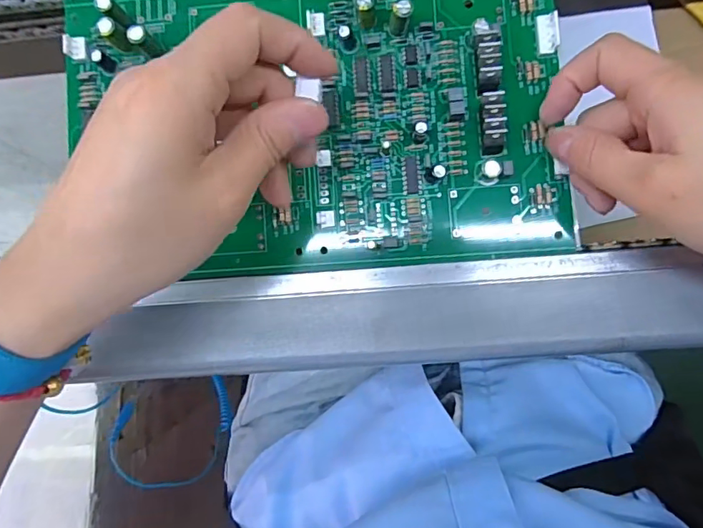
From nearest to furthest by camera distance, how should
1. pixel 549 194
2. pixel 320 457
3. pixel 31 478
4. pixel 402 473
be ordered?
pixel 549 194, pixel 402 473, pixel 320 457, pixel 31 478

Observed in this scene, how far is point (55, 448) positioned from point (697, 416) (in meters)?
1.353

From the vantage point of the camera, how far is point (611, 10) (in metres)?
0.338

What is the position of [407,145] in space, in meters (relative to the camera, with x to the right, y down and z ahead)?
(0.029, -0.061, 0.253)

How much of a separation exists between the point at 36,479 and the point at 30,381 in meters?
0.426

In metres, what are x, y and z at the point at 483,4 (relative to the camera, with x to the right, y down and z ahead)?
(0.068, -0.135, 0.250)

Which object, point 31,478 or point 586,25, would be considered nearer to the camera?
point 586,25

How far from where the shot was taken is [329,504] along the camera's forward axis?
33.1 centimetres

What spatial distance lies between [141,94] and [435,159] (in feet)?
0.486

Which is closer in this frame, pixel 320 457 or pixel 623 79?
pixel 623 79

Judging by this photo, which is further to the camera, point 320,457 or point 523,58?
point 320,457

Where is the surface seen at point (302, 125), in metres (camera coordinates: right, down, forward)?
(-0.018, -0.053, 0.186)

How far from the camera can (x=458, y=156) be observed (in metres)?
0.251

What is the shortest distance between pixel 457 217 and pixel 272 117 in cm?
11.2

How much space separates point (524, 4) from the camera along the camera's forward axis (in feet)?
0.814

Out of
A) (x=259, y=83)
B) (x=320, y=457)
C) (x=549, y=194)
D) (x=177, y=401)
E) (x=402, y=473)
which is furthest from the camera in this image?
(x=177, y=401)

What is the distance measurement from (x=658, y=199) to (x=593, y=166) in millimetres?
29

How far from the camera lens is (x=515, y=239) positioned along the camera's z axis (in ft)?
0.819

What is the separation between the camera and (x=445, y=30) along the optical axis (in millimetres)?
252

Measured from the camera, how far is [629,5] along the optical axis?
33.7 cm

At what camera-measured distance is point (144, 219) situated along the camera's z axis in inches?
6.17

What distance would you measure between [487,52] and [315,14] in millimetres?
91

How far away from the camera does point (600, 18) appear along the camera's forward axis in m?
0.341
